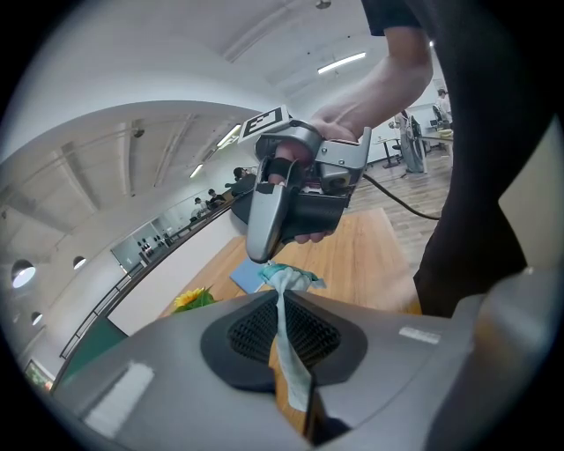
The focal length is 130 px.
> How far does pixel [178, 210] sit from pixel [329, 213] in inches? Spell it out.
two hundred twenty-eight inches
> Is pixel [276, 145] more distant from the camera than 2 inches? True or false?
true
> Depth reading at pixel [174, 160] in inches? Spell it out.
one hundred forty-three inches
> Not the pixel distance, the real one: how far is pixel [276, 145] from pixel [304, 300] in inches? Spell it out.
six inches
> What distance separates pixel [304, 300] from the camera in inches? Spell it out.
three inches
